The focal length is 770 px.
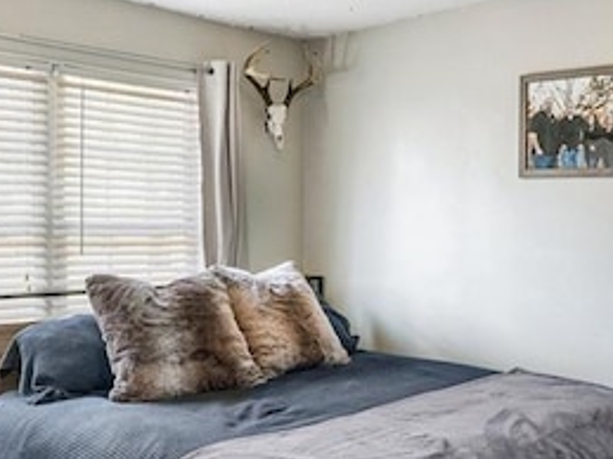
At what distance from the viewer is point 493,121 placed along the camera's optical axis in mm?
3909

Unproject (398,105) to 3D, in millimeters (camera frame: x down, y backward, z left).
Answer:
(-711, -4386, -541)

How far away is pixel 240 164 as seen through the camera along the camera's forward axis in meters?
4.48

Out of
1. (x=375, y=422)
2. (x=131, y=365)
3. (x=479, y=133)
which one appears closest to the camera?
(x=375, y=422)

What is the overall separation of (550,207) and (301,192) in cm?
179

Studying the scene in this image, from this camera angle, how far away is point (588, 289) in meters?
3.51

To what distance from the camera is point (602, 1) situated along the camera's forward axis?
11.3 ft

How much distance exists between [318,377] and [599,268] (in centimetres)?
139

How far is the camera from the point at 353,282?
469cm

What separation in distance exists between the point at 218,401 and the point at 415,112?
2.06 m

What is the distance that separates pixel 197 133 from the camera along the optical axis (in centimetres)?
440

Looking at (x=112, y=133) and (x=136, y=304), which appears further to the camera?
(x=112, y=133)

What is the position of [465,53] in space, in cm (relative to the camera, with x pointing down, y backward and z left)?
(-94, -403, -85)

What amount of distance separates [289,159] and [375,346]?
129cm

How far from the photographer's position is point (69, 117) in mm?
3966

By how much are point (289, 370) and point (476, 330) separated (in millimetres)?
1104

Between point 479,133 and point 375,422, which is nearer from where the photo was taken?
point 375,422

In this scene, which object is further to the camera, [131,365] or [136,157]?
[136,157]

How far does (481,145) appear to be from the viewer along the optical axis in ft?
13.0

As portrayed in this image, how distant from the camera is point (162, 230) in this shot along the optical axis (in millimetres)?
4293

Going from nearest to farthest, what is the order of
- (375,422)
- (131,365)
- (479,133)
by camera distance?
(375,422)
(131,365)
(479,133)

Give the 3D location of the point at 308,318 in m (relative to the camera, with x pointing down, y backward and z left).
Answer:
(0.43, -3.71, -0.02)

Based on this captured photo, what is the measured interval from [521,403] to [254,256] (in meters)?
2.24
